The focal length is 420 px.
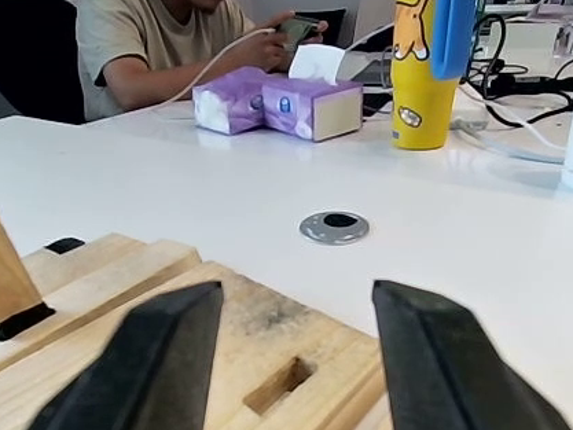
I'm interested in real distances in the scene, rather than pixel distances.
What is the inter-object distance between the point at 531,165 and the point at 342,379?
1.299 feet

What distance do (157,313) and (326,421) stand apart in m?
0.107

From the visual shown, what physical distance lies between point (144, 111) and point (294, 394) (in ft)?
2.566

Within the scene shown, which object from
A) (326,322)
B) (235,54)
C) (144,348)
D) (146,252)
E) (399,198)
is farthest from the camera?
(235,54)

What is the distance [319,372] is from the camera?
0.569ft

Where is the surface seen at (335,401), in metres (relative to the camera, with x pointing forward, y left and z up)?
(0.158, -0.020, -0.075)

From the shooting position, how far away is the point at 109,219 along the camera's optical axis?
15.49 inches

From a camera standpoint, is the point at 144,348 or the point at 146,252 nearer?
the point at 144,348

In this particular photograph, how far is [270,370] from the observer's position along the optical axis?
0.176 metres

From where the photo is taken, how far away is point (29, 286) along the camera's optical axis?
0.697 feet

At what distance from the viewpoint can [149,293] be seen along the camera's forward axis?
0.244 metres

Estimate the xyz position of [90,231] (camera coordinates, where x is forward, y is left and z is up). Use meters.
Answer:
(0.371, 0.174, -0.015)

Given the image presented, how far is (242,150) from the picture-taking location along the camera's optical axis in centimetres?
57.6

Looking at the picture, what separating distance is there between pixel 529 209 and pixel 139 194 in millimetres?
374

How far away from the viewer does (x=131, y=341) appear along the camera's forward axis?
67 millimetres

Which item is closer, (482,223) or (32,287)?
(32,287)

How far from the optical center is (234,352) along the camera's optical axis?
0.188m

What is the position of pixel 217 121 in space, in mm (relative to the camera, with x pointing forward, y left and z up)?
(659, 104, 138)

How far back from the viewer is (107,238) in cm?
31.4

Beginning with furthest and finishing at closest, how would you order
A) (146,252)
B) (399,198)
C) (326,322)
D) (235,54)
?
(235,54) → (399,198) → (146,252) → (326,322)

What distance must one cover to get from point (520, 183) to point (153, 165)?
412mm

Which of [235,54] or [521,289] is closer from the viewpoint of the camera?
[521,289]

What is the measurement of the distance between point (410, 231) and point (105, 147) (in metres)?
0.465
